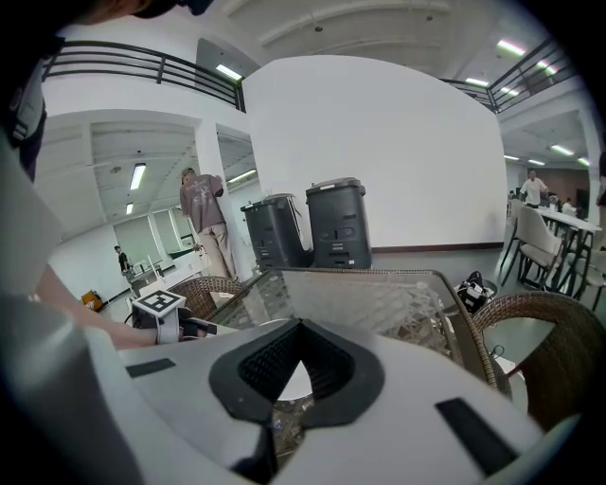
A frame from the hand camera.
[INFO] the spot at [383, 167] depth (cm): 147.5
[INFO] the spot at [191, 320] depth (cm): 16.5
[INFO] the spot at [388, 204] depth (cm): 160.2
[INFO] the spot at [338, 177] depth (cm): 172.4
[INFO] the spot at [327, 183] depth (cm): 124.9
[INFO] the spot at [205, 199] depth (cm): 125.3
